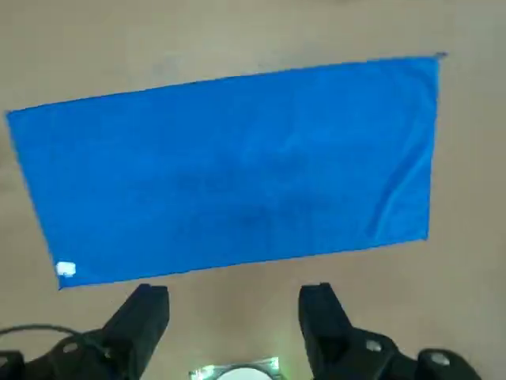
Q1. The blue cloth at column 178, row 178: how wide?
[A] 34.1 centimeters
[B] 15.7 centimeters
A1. A

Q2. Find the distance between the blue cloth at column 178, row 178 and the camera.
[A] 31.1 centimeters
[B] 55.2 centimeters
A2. B

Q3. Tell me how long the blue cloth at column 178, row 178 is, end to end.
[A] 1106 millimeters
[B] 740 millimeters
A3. B

